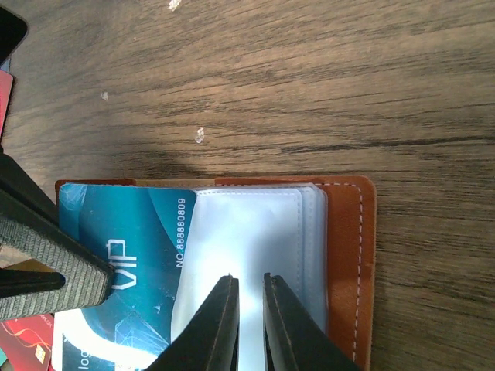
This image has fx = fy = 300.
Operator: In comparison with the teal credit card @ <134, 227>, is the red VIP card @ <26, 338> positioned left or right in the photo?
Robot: left
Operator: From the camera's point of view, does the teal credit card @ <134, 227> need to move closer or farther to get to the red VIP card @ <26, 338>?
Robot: farther
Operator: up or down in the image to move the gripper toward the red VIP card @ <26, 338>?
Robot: down
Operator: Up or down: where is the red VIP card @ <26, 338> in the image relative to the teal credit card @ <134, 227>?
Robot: down
